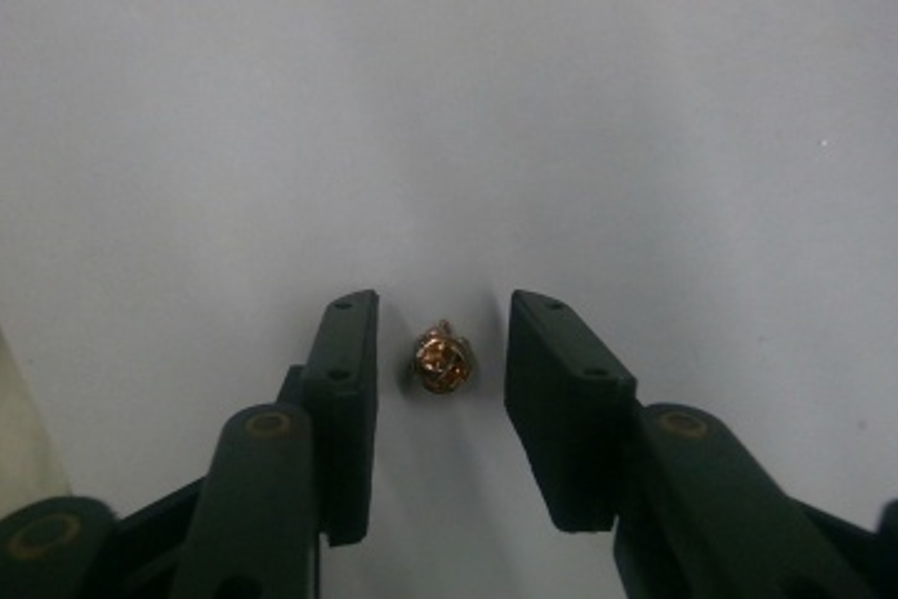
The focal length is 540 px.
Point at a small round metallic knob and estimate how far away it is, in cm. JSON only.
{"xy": [442, 363], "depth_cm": 10.9}
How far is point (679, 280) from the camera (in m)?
0.11
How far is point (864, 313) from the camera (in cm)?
11.5
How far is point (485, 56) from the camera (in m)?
0.11
